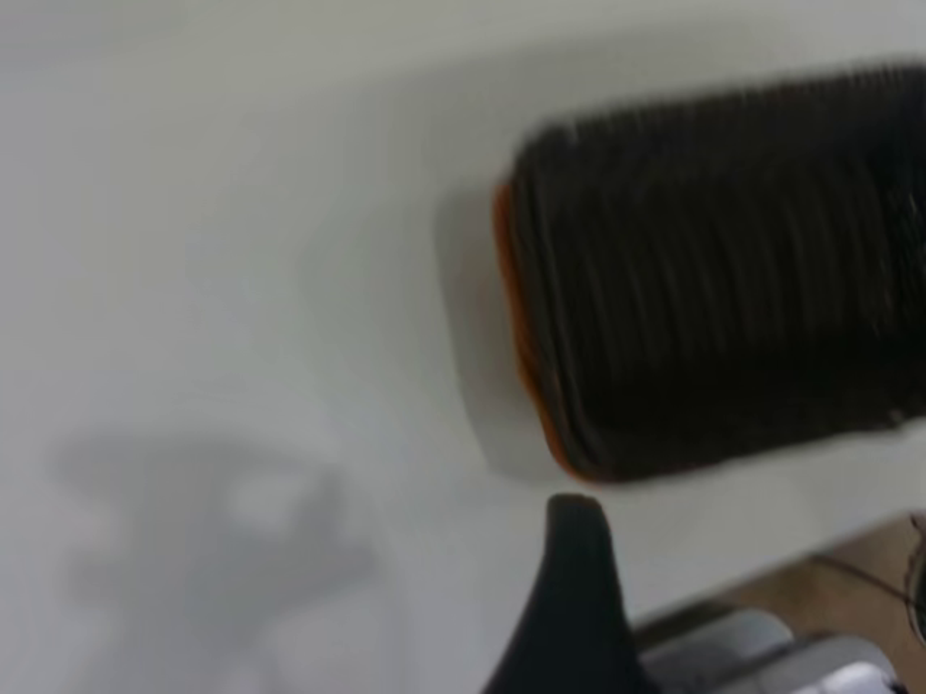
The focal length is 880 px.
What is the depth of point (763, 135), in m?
0.544
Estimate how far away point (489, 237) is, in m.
0.596
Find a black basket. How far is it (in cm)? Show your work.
Pixel: (722, 276)
Opposite edges: (702, 97), (758, 451)
Size in the image = √((758 - 702)² + (451 - 97)²) = 358 px
Actual size ≈ 21.3 cm
Distance = focal length · actual size / size in the image = 880 · 21.3 / 358 = 52.4 cm
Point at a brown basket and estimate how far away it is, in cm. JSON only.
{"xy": [695, 289], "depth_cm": 53.5}
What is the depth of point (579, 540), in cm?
11.0
